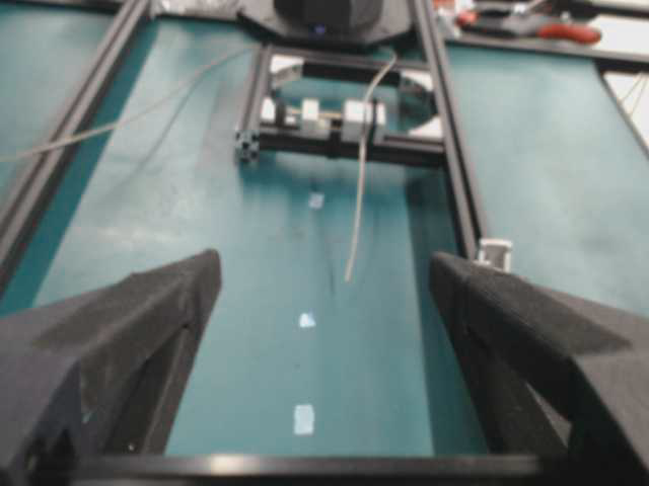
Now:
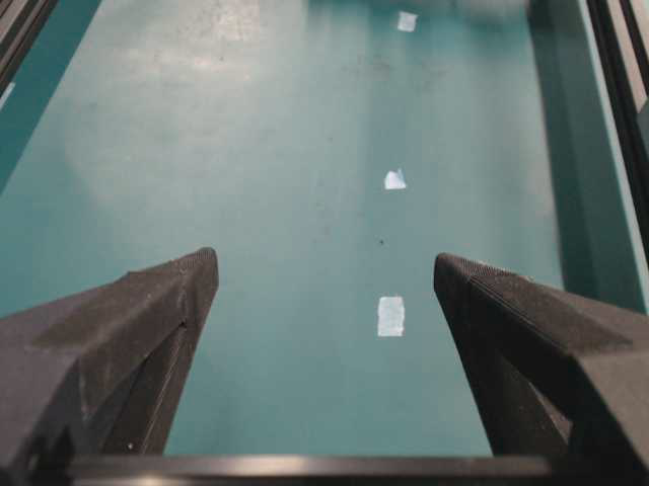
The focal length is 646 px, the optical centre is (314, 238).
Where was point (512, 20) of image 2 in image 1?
[395, 197]
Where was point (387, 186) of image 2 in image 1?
[302, 324]
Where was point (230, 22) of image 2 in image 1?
[184, 205]
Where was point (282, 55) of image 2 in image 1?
[224, 229]
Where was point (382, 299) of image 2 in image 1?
[297, 407]
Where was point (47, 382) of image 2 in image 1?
on the gripper
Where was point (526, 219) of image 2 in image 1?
[401, 345]
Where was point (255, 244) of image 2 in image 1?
[204, 371]
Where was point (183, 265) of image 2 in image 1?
on the gripper
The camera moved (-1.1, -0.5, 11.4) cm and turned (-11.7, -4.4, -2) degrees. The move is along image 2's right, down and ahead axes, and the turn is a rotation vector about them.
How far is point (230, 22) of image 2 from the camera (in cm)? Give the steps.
In image 1: (184, 205)
Lens distortion: small
With the camera's turn undone = (184, 205) rotated by (11.7, 4.4, 2) degrees = (235, 67)
Parallax in y = 67 - 22 = 45 px
Pixels from centre = 67 - 238 = -171 px
Depth = (focal length · move down - pixels from centre · move ahead) / parallax = (646 · (-0.5) - (-171) · 11.4) / 45 = (-323 - (-1949.4)) / 45 = 1626.4 / 45 = 36.1 cm
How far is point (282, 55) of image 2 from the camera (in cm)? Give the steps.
In image 1: (224, 229)
Lens distortion: small
With the camera's turn undone = (224, 229) rotated by (11.7, 4.4, 2) degrees = (275, 93)
Parallax in y = 93 - 55 = 38 px
Pixels from centre = 93 - 238 = -145 px
Depth = (focal length · move down - pixels from centre · move ahead) / parallax = (646 · (-0.5) - (-145) · 11.4) / 38 = (-323 - (-1653)) / 38 = 1330 / 38 = 35.0 cm
